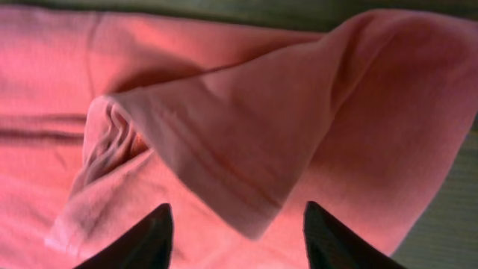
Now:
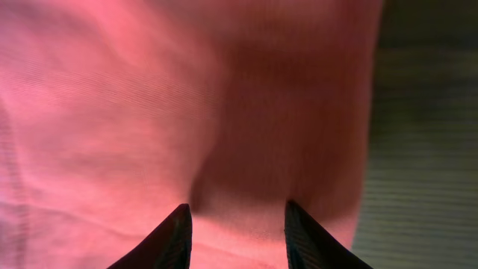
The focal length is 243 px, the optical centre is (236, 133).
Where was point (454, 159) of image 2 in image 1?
[450, 209]
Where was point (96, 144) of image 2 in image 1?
[162, 171]
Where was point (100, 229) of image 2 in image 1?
hidden
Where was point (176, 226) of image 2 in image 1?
on the gripper
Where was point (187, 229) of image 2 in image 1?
on the gripper
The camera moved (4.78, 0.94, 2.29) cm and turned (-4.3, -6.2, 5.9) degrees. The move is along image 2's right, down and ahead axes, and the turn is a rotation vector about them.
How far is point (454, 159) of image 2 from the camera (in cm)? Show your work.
Same point in image 1: (450, 209)
Lens distortion: small
Corrected for the turn = (450, 209) rotated by (4.3, 6.2, -5.9) degrees = (504, 171)
Disparity in x = 504 - 454 = 50 px
Pixels from centre = 504 - 236 = 268 px
Depth = (focal length * move right - pixels from centre * move ahead) / disparity = (243 * 4.78 - 268 * 2.29) / 50 = (1161.54 - 613.72) / 50 = 547.82 / 50 = 11.0 cm
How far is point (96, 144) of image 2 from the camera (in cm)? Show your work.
Same point in image 1: (162, 171)
Lens distortion: small
Corrected for the turn = (162, 171) rotated by (4.3, 6.2, -5.9) degrees = (194, 158)
Disparity in x = 194 - 96 = 98 px
Pixels from centre = 194 - 236 = -42 px
Depth = (focal length * move right - pixels from centre * move ahead) / disparity = (243 * 4.78 - (-42) * 2.29) / 98 = (1161.54 - (-96.18)) / 98 = 1257.72 / 98 = 12.8 cm
